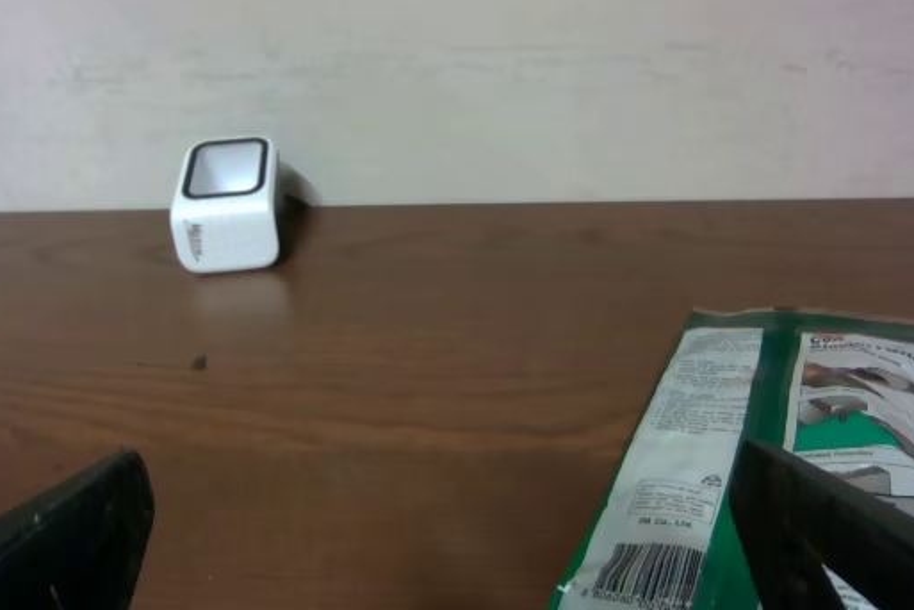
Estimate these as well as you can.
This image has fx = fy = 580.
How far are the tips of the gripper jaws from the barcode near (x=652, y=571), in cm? 16.9 cm
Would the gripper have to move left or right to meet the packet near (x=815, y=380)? right
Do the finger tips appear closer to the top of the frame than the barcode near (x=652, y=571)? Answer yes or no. yes
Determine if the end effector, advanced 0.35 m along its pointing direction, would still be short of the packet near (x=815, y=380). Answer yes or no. no
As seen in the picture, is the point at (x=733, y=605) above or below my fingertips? below
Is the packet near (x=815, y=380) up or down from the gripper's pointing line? down
